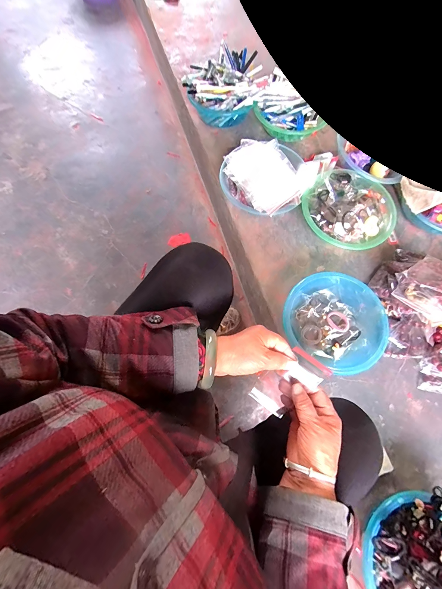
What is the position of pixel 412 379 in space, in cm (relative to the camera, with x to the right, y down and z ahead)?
(44.5, 19.7, 60.1)

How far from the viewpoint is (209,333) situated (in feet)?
1.115

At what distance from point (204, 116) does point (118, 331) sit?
2.566 ft

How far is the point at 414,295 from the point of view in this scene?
0.586 metres

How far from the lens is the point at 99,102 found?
3.546 ft

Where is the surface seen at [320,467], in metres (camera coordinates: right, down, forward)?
(0.116, 0.201, 0.301)

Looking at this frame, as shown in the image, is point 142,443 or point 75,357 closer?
point 142,443

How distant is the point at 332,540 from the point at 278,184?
2.145 ft

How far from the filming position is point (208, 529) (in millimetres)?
185

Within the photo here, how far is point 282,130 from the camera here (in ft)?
2.530

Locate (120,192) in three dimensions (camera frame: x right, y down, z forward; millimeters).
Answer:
(-374, -382, 963)

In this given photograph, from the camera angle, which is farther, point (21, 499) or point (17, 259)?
point (17, 259)

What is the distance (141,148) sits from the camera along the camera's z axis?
3.446 ft

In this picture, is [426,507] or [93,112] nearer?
[426,507]

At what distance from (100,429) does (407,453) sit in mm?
656

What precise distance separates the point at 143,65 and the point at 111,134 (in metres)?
0.479

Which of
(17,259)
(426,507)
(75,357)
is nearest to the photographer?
(75,357)

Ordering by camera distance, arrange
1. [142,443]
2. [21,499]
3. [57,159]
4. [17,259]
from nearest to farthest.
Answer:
1. [21,499]
2. [142,443]
3. [17,259]
4. [57,159]

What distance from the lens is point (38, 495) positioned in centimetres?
14.5

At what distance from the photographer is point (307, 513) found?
28.2 cm

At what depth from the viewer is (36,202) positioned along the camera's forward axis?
3.114ft

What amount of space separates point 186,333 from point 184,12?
135.3 cm

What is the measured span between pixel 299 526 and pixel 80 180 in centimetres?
115.3
